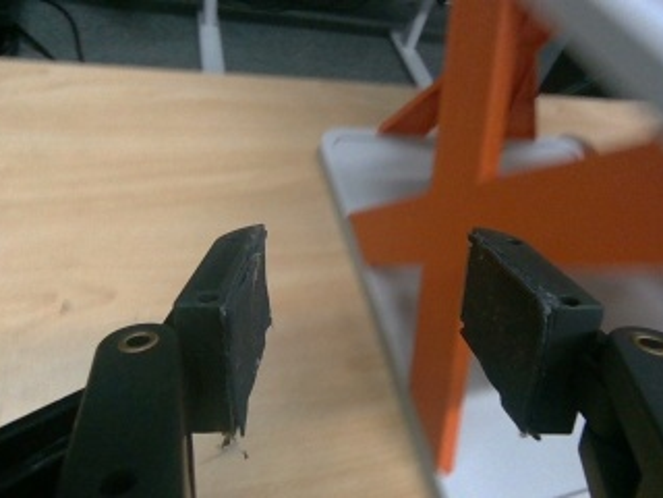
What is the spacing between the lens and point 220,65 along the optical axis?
1.401m

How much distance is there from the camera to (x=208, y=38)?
148.3 cm

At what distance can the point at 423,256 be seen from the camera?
197 mm

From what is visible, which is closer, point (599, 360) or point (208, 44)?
point (599, 360)

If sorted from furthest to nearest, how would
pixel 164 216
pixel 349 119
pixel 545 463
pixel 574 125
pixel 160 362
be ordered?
1. pixel 574 125
2. pixel 349 119
3. pixel 164 216
4. pixel 545 463
5. pixel 160 362

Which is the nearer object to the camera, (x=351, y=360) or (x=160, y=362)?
(x=160, y=362)

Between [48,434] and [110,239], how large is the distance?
19.0 cm

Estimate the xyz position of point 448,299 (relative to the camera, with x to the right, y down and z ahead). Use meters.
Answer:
(0.046, 0.020, 0.178)

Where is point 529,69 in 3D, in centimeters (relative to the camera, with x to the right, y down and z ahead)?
(14.0, -12.7, 31.9)

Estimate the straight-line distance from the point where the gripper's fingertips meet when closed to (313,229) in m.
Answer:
0.162

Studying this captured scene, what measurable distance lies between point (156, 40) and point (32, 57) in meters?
0.362

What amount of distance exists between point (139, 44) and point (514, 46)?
5.044ft

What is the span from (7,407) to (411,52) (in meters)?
1.841

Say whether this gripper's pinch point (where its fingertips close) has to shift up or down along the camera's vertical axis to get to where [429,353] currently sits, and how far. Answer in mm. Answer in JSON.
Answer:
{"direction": "down", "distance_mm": 37}

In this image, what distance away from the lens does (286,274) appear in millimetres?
247

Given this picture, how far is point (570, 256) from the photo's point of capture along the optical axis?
0.137 meters

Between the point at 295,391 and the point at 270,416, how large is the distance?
16 millimetres

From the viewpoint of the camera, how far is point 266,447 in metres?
0.190

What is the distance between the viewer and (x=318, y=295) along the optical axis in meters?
0.244

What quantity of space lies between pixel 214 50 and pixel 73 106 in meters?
1.298

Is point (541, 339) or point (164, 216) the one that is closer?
point (541, 339)

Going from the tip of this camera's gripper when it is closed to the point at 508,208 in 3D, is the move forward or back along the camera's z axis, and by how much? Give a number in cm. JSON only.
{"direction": "forward", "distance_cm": 3.8}

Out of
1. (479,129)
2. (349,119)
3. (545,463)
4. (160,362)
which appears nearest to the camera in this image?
(160,362)

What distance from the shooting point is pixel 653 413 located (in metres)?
0.056

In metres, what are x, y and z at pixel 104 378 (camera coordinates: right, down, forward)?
(-0.031, 0.018, 0.060)

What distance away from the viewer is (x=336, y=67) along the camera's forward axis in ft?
5.225

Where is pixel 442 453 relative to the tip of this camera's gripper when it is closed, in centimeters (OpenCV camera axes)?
(3.7, 7.6, 7.1)
